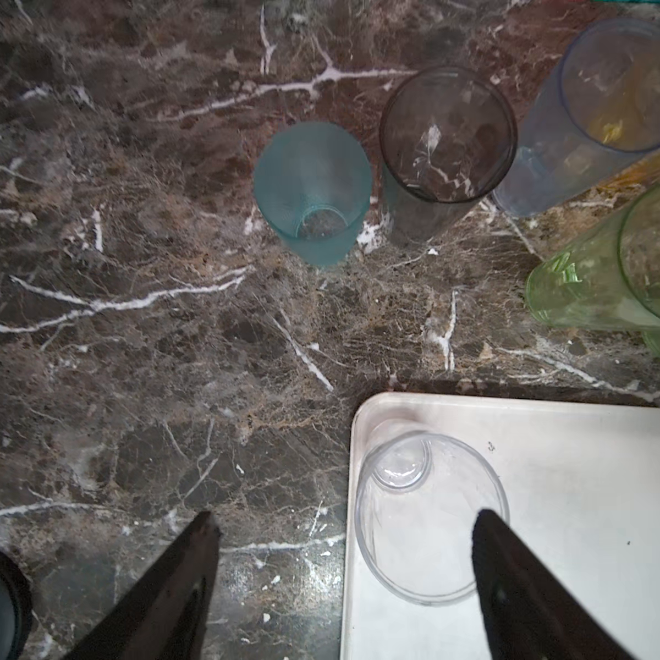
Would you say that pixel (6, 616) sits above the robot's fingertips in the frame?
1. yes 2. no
2
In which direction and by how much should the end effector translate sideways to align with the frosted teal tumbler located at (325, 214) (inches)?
left by 0.7 in
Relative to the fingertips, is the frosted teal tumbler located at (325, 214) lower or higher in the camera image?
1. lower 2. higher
2
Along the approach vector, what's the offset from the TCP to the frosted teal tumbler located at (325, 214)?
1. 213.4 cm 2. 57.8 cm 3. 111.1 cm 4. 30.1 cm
4
